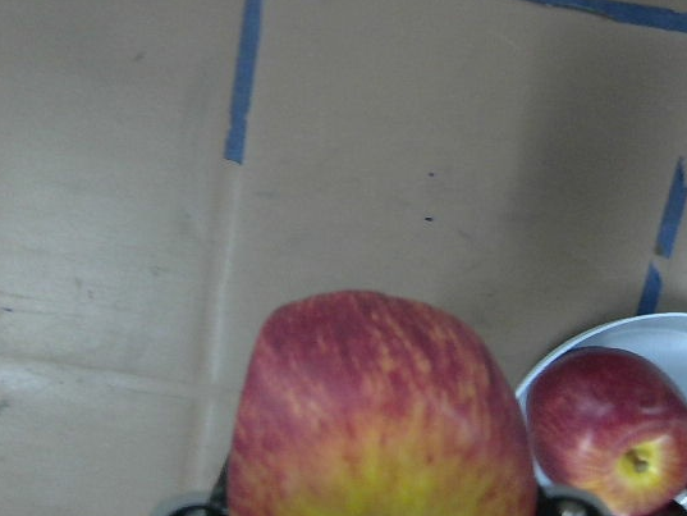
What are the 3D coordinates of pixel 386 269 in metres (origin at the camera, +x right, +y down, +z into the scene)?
(0.024, 0.006, 0.326)

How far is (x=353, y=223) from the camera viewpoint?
32.0cm

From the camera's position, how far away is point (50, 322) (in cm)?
33.3

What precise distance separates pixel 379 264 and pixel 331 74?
0.104 metres

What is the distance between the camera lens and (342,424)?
4.11 inches

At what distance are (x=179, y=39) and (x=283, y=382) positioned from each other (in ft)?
0.790

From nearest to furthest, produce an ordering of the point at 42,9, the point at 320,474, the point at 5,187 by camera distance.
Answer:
the point at 320,474, the point at 42,9, the point at 5,187

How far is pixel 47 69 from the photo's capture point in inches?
11.85

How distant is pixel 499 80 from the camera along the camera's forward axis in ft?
0.997

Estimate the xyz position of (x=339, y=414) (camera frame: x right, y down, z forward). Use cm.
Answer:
(-0.1, 2.7, 10.5)

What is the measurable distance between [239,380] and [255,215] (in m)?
0.097

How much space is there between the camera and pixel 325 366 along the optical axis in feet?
0.368

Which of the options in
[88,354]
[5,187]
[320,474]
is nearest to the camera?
[320,474]

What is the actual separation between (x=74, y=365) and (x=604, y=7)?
345 mm

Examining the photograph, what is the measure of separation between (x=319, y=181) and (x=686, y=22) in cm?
20.3

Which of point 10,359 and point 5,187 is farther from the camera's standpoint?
point 10,359

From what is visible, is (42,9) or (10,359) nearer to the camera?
(42,9)

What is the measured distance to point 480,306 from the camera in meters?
0.332

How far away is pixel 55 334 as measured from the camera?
13.16 inches

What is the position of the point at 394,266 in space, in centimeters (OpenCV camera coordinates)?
(2.8, 0.5, 32.6)

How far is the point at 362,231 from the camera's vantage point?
0.321m

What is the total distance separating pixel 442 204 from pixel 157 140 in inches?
6.11

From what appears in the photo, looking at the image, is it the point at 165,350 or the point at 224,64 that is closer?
the point at 224,64
